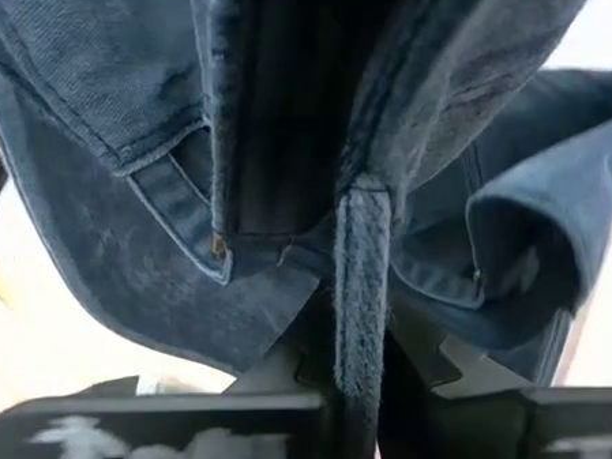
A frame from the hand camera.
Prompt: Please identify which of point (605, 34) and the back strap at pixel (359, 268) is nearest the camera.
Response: the back strap at pixel (359, 268)

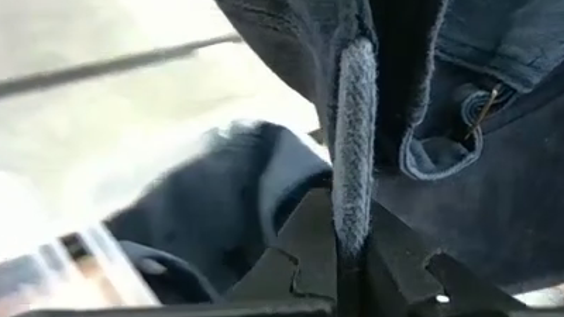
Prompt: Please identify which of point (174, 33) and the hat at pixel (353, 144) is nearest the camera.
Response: the hat at pixel (353, 144)

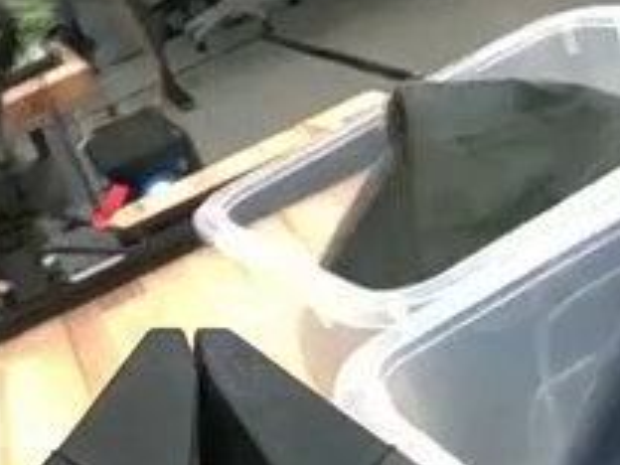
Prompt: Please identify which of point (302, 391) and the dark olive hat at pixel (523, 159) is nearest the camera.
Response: point (302, 391)

